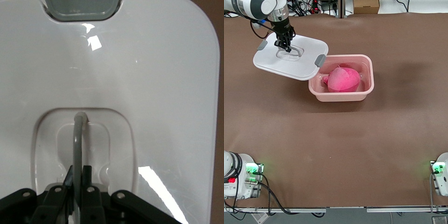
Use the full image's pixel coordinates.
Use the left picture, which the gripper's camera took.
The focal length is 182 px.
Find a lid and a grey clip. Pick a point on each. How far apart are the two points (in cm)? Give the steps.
Lid: at (80, 70), depth: about 15.6 cm
Grey clip: at (80, 9), depth: about 14.8 cm
Offset across the image: about 4.9 cm
Depth offset = 15.6 - 14.8 = 0.8 cm
Straight-line distance = sqrt(offset across the image^2 + depth offset^2) = sqrt(4.9^2 + 0.8^2) = 5.0 cm
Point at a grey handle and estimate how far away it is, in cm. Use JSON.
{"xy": [77, 140], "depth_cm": 14.8}
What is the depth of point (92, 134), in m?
0.16
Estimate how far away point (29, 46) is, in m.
0.16
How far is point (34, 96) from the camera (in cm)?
16.2
